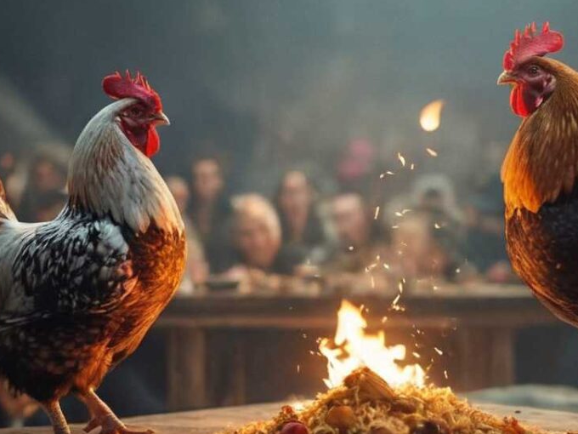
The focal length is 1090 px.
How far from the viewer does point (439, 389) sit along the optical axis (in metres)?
4.37

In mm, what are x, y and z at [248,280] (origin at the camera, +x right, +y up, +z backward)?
(-372, -585, -10129)

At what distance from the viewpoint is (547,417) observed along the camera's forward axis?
507 centimetres

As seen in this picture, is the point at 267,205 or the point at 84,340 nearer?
the point at 84,340

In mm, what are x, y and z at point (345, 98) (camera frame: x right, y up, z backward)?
(707, 1483, -13652)

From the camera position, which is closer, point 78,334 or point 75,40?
point 78,334

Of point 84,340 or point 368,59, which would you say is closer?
point 84,340

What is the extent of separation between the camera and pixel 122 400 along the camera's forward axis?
9866 millimetres

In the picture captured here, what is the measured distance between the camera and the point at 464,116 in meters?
13.7

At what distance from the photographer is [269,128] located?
13227mm

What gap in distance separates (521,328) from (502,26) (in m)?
5.20

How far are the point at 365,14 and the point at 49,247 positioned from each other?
33.6 ft

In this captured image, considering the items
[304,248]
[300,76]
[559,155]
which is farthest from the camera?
[300,76]

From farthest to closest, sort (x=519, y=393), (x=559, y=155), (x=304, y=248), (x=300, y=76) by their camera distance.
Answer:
1. (x=300, y=76)
2. (x=304, y=248)
3. (x=519, y=393)
4. (x=559, y=155)

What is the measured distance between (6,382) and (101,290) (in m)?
0.56

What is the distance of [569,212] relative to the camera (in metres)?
4.05

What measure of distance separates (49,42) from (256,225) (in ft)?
10.6

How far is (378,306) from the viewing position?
29.4 ft

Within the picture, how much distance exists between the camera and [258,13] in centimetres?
1356

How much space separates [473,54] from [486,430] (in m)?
10.6

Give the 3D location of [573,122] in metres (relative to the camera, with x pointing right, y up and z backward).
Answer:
(1.08, 0.36, -4.11)

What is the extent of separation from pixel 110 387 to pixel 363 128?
500cm

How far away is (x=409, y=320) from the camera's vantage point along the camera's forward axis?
29.1 ft
